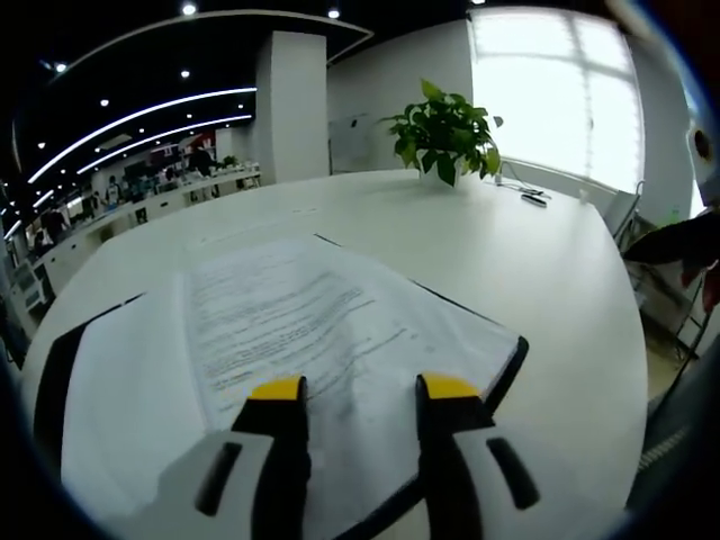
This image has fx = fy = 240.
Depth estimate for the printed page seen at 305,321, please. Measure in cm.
Somewhere near 16.6 cm.

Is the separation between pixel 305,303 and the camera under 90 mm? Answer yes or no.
no

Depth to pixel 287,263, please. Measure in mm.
It's 249 mm away.

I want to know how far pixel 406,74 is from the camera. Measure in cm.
The depth is 211.6 cm.

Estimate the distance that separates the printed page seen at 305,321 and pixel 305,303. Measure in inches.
Just about 0.9 in.

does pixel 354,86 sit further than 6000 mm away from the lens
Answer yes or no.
no

